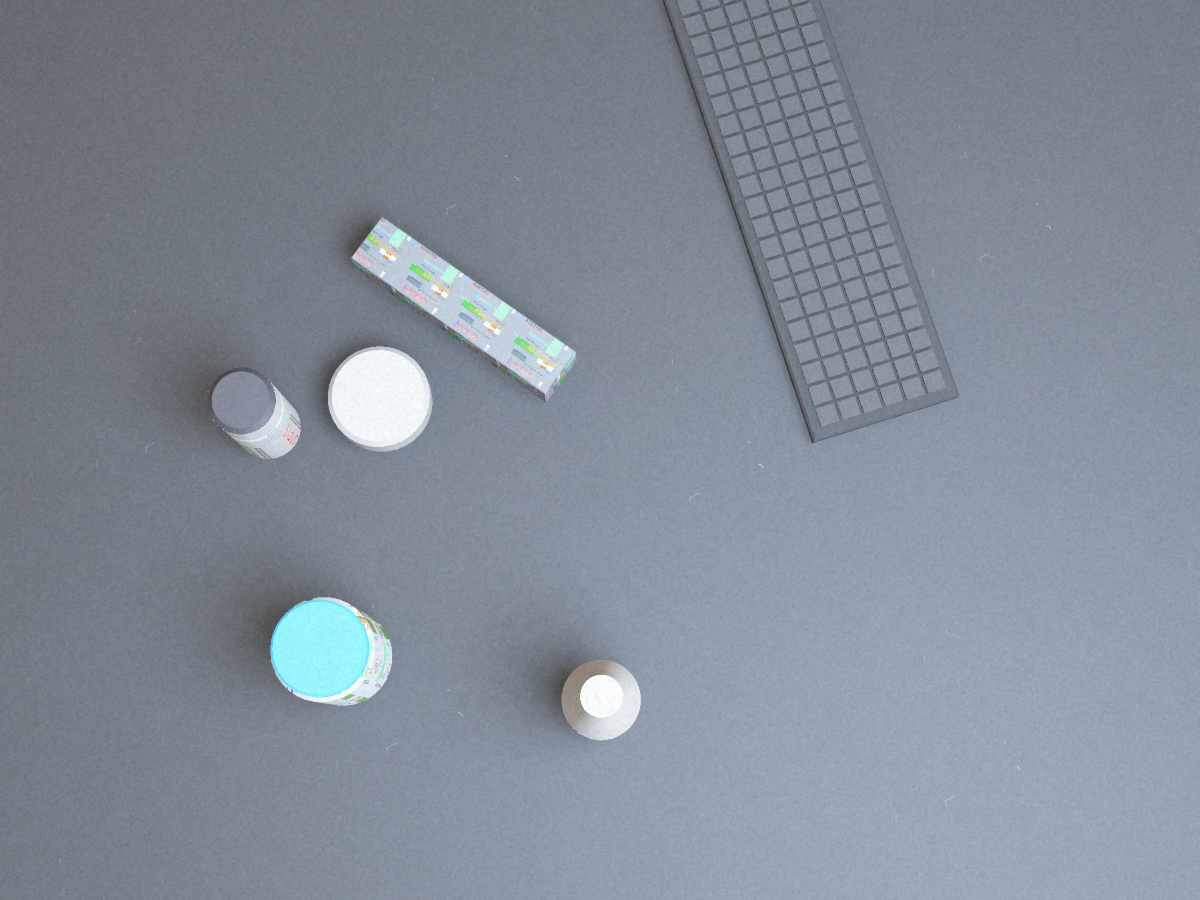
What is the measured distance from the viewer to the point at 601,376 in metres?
1.593

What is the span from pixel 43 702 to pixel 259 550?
8.51 inches

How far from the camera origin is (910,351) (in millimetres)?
1583

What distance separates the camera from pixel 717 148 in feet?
5.284

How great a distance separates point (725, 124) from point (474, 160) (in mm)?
219

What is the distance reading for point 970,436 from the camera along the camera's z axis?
1.586 meters

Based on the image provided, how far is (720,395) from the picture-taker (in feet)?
5.219

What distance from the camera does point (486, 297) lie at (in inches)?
61.40

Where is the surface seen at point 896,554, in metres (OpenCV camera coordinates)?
(0.249, 0.088, 1.570)

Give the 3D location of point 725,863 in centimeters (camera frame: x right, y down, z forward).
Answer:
(10.3, 33.8, 153.0)

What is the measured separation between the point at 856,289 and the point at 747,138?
16.1 cm

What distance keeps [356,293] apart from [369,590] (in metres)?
0.255

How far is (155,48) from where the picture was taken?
1.638m

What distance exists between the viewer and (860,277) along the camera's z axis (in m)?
1.593

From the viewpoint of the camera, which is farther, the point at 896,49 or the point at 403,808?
the point at 896,49
